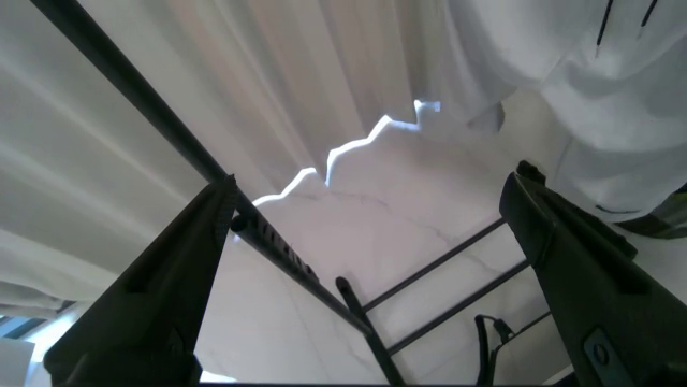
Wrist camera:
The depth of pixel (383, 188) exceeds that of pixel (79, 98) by 0.441 metres.
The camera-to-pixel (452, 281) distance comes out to 1.033 metres.
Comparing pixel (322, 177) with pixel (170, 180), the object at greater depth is pixel (322, 177).
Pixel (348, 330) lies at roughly 1.041 metres from the camera.
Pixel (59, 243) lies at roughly 1.037 metres from the camera.
